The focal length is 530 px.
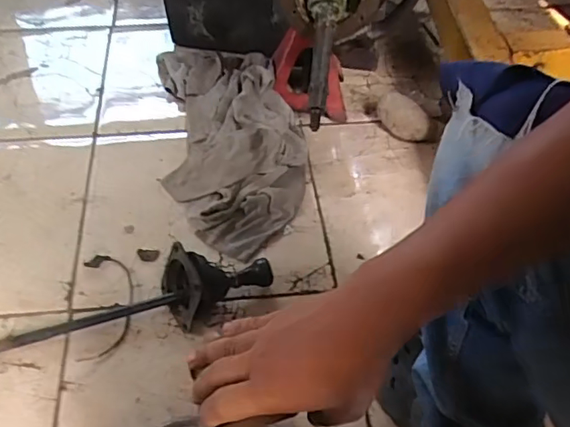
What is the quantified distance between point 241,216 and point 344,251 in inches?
7.05

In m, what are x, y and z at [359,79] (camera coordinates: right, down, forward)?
(0.153, -0.276, 1.154)

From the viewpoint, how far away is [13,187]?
2.948 feet

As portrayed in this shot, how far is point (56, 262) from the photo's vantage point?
0.809 m

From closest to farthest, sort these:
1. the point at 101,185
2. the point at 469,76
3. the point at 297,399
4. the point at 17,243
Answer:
the point at 297,399
the point at 469,76
the point at 17,243
the point at 101,185

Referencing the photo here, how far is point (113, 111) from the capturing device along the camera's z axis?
3.434ft

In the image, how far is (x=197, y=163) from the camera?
0.946 m

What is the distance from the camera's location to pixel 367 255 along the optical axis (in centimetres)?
85.8

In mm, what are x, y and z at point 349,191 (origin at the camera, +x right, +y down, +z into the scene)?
(113, -36, 947)

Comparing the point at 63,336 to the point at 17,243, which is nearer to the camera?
the point at 63,336

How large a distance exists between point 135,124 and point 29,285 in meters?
0.385

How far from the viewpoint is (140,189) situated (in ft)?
3.069

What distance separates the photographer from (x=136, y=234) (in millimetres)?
857

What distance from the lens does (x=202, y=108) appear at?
3.453 ft

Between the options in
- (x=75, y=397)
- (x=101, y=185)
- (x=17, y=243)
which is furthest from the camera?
(x=101, y=185)

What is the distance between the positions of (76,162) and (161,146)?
0.154 m

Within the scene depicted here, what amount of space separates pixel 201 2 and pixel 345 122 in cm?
38.6

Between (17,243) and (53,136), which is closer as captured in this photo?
(17,243)

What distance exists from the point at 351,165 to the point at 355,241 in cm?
17.8

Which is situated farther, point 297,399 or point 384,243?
point 384,243

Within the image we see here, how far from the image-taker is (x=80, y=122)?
1019 mm

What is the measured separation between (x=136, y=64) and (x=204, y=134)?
0.852ft

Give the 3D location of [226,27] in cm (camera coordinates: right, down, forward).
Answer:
(-12.6, -38.5, 115.4)
